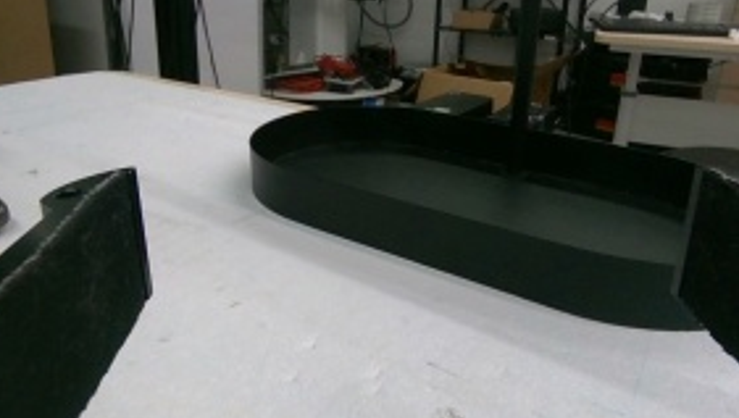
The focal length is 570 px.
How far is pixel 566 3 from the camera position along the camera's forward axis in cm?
284.3

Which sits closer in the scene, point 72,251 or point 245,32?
point 72,251

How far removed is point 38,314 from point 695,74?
8.197 ft

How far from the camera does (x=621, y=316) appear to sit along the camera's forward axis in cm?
23.5

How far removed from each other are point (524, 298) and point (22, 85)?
621 millimetres

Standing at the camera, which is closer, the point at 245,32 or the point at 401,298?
the point at 401,298

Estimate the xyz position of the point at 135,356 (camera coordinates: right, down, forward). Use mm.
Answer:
(-85, 53, 207)

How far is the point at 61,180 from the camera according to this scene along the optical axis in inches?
14.20

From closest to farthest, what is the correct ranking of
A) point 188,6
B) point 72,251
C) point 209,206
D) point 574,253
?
1. point 72,251
2. point 574,253
3. point 209,206
4. point 188,6

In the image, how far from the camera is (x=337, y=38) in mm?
3269

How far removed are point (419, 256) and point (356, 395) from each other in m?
0.095

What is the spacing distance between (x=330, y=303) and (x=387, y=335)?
0.100ft

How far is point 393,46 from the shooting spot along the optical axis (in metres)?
3.523

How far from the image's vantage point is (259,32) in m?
2.562

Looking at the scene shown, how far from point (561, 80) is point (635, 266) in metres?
2.794

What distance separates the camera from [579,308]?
9.46 inches

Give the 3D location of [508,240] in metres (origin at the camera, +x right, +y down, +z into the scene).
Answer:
(0.058, 0.013, 0.245)

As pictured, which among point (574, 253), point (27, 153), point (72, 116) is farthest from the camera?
point (72, 116)

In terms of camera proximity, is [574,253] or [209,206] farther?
[209,206]

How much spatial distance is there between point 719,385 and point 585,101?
2.665 metres

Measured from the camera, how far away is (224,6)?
2403 mm

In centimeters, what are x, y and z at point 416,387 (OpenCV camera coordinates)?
(1.6, 6.0, 19.8)

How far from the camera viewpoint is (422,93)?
292.2cm
